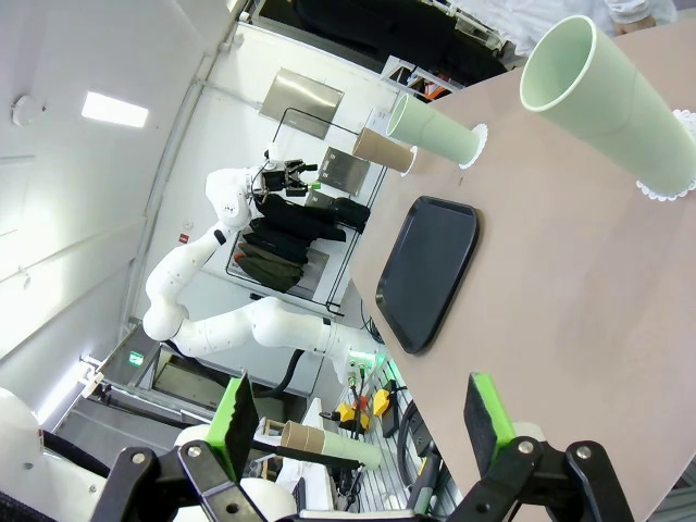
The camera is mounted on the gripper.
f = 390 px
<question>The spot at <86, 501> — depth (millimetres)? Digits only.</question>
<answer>305</answer>
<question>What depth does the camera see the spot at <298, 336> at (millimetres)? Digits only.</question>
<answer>1115</answer>
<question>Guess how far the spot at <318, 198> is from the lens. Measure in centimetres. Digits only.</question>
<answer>435.5</answer>
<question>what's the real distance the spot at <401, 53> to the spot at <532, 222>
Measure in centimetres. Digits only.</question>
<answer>226.0</answer>
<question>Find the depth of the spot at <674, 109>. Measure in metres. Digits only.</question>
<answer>0.263</answer>
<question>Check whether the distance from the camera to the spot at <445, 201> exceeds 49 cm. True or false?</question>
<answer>True.</answer>
